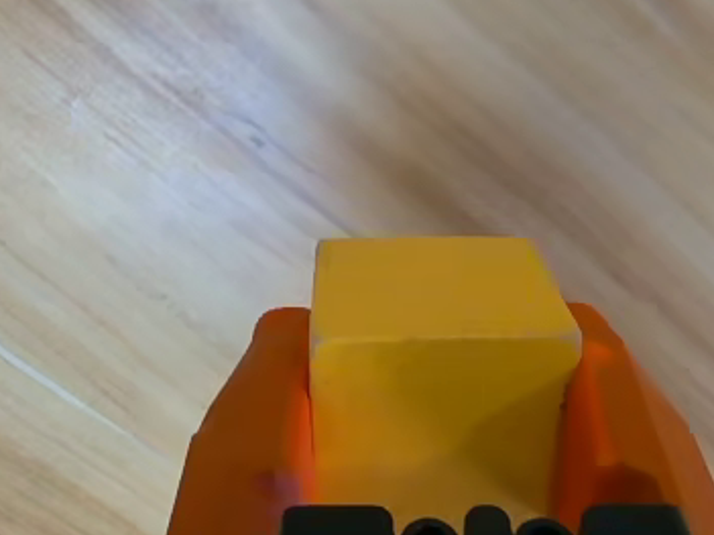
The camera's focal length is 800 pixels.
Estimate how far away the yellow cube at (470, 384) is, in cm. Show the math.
Physical span: about 3.9 cm
Endpoints: (312, 384), (564, 384)
Span in pixels = 564 - 312 = 252 px
Depth = focal length * physical span / span in pixels = 800 * 3.9 / 252 = 12.4 cm
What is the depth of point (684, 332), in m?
0.245
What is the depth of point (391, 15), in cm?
21.0
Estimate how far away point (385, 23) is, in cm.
21.1
